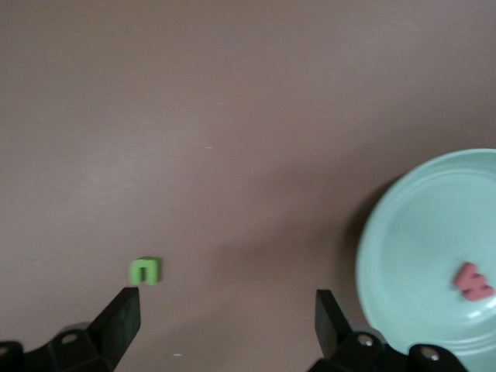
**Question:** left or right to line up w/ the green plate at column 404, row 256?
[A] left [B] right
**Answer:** [B] right

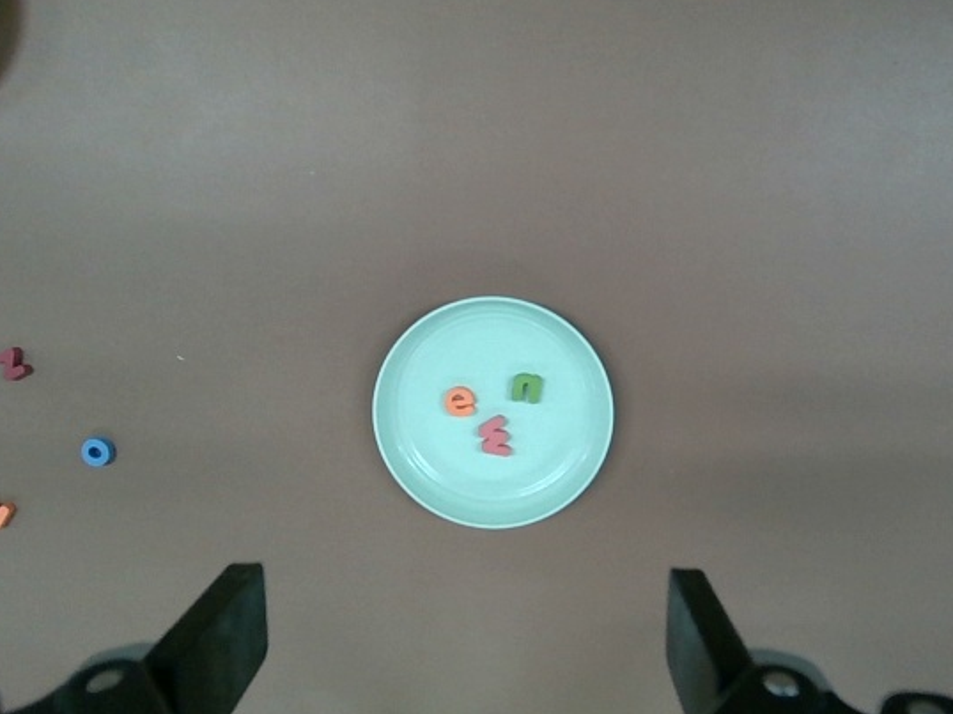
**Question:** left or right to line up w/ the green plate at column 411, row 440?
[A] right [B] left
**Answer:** [B] left

